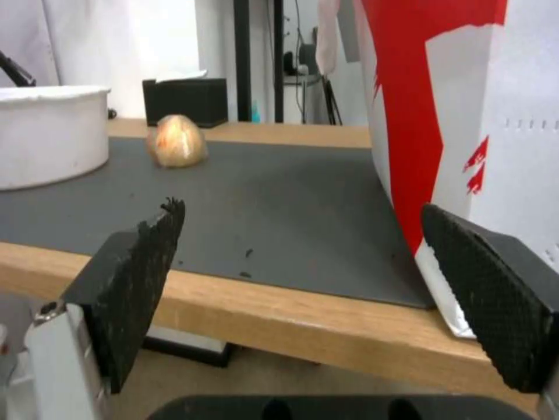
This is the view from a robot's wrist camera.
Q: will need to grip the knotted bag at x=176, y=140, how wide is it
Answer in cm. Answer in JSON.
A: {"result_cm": 9.1}
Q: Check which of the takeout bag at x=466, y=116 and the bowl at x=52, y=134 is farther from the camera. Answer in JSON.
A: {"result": "bowl"}
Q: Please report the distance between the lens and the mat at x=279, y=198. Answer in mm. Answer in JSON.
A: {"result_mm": 371}
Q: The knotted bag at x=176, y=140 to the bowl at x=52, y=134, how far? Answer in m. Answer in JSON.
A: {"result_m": 0.160}
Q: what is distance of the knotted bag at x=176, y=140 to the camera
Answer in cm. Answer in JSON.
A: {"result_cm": 44.6}
